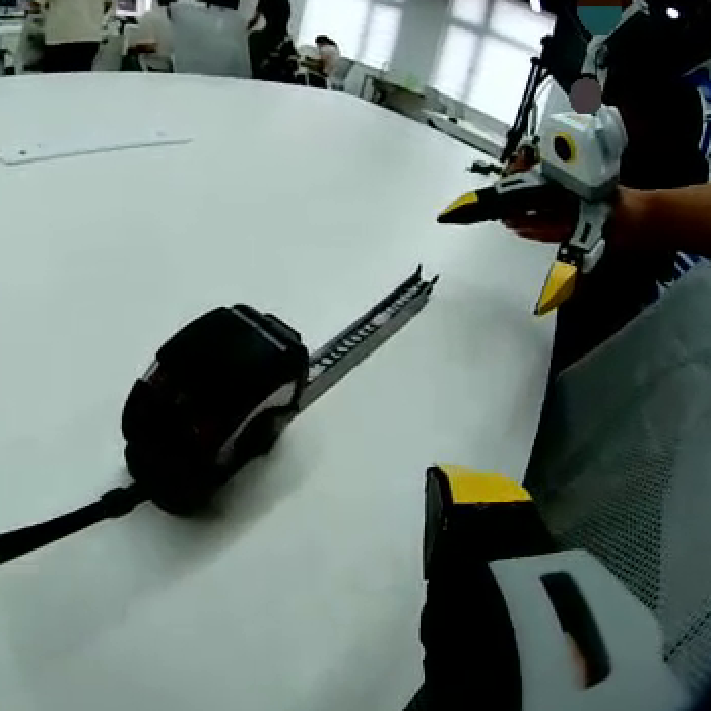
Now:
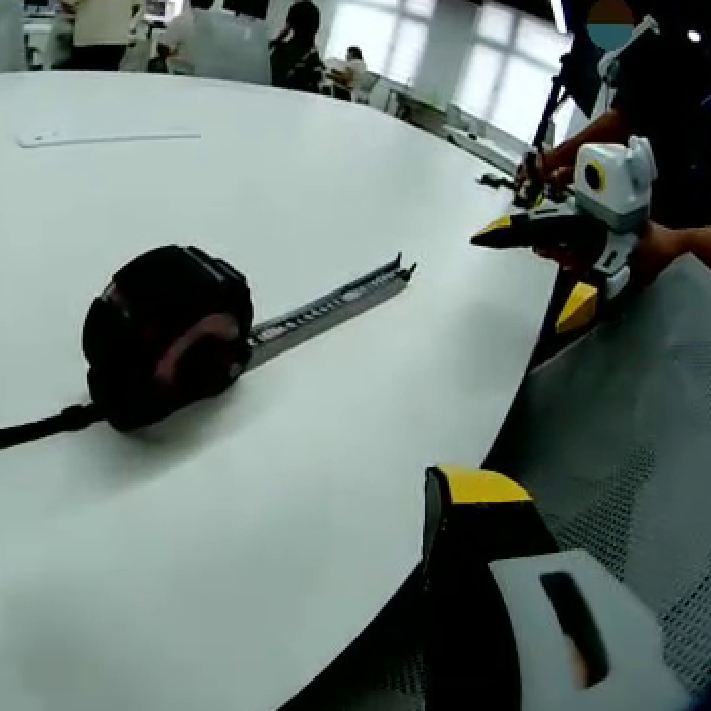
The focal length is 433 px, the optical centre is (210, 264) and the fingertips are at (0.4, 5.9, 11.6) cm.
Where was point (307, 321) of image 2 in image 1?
[343, 355]
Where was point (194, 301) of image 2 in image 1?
[252, 377]
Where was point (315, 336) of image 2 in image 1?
[352, 369]
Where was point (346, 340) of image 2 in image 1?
[381, 368]
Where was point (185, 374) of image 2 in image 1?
[240, 448]
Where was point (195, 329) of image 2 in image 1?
[257, 409]
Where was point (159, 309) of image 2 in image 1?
[212, 387]
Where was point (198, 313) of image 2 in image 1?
[260, 393]
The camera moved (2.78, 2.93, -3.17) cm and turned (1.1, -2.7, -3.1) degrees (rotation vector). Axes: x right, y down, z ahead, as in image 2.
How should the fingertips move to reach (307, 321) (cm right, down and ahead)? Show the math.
Match in image 1: (343, 355)
Lens distortion: small
Corrected for the turn = (343, 355) rotated by (-1.1, 2.7, 3.1) degrees = (361, 373)
Parallax in x = 361 − 307 = 54 px
Pixels from centre = 361 − 210 = 151 px
Depth = (focal length × move right − pixels from centre × move ahead) / parallax = (433 × 2.78 − 151 × (-3.17)) / 54 = (1203.74 − (-478.67)) / 54 = 1682.41 / 54 = 31.2 cm
Right of the camera ≈ 7.2 cm
Down from the camera ≈ 4.2 cm
Offset = (right, down, depth) − fingertips = (7.2, 4.2, 31.2) − (0.4, 5.9, 11.6) = (6.8, -1.7, 19.6) cm
Would closing now pinch that exact spot? no
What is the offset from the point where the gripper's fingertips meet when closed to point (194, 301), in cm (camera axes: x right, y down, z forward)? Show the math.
Match in image 1: (252, 377)
Lens distortion: small
Corrected for the turn = (252, 377) rotated by (-1.1, 2.7, 3.1) degrees = (266, 389)
Parallax in y = 389 − 301 = 88 px
Pixels from centre = 389 − 264 = 125 px
Depth = (focal length × move down − pixels from centre × move ahead) / parallax = (433 × 2.93 − 125 × (-3.17)) / 88 = (1268.69 − (-396.25)) / 88 = 1664.94 / 88 = 18.9 cm
Right of the camera = (x − centre x) × depth / focal length = (194 − 210) × 18.9 / 433 = -0.7 cm
Down from the camera = (y − centre y) × depth / focal length = (301 − 264) × 18.9 / 433 = 1.6 cm
Offset = (right, down, depth) − fingertips = (-0.7, 1.6, 18.9) − (0.4, 5.9, 11.6) = (-1.1, -4.3, 7.3) cm
Would closing now pinch that exact spot? no
